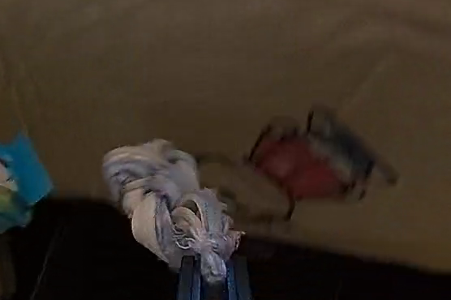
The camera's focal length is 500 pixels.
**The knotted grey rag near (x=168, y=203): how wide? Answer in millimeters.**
About 23 mm across.

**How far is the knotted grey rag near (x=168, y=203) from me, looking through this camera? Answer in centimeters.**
Maybe 13.0 cm.

